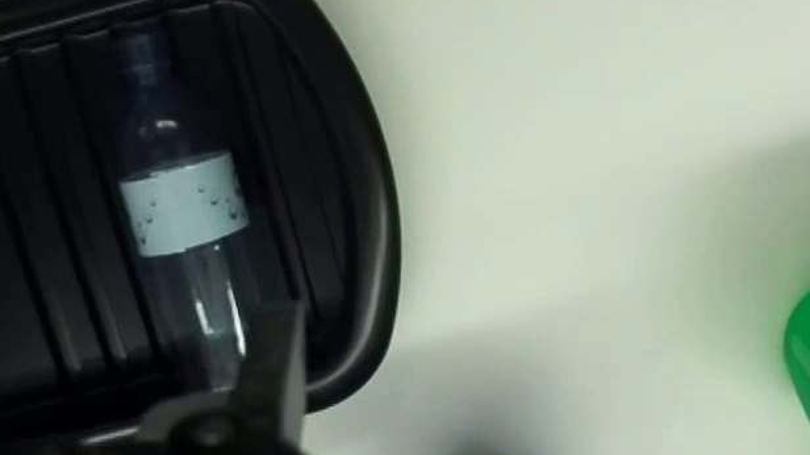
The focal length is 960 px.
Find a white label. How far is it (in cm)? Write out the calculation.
Pixel: (184, 203)
Edge pixels: (131, 222), (239, 191)
Size in the image = √((239 − 131)² + (222 − 191)²) = 112 px
True size ≈ 3.5 cm
Depth = focal length × true size / size in the image = 960 × 3.5 / 112 = 30.0 cm
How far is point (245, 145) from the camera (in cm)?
33.1
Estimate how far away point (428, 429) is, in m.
0.352
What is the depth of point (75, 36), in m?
0.321
